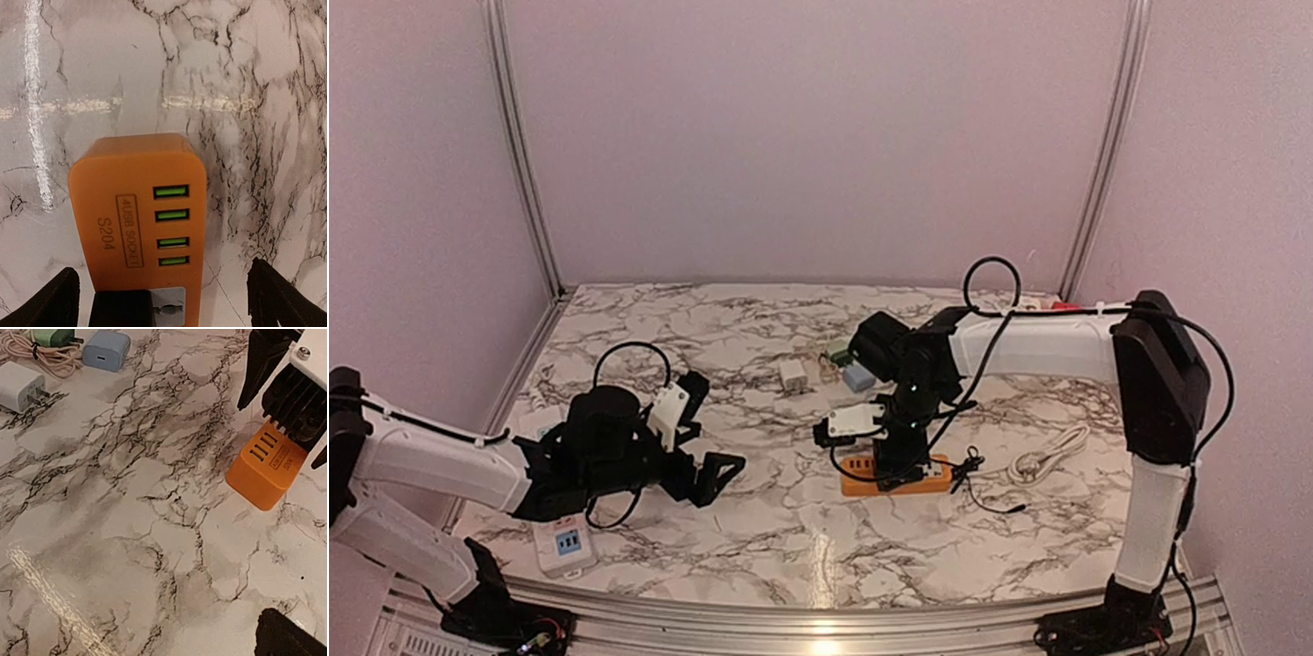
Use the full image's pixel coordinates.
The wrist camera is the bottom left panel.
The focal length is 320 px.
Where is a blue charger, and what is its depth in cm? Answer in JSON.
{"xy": [106, 350], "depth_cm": 31.7}
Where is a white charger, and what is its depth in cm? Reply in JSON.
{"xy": [14, 385], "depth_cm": 26.5}
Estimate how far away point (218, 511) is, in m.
0.237
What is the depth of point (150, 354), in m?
0.365
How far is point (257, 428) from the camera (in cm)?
30.4
